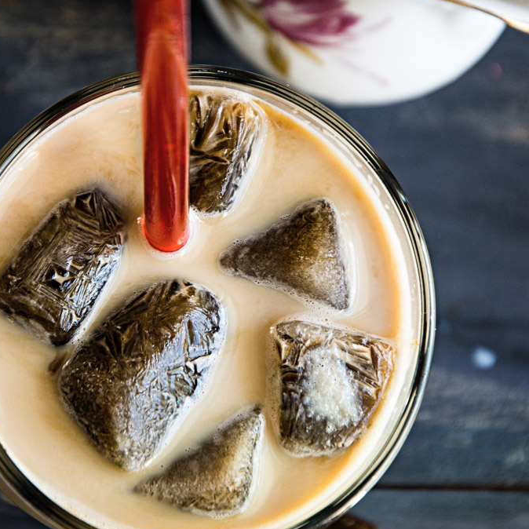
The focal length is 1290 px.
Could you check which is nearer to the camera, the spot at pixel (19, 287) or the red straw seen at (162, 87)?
The red straw seen at (162, 87) is nearer the lens.
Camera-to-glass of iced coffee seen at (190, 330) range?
Depth: 224 millimetres.
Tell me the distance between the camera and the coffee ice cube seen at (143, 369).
Estimated at 222 millimetres.
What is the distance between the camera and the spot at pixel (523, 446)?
290 millimetres.
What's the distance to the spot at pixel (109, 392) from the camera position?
About 221 millimetres.
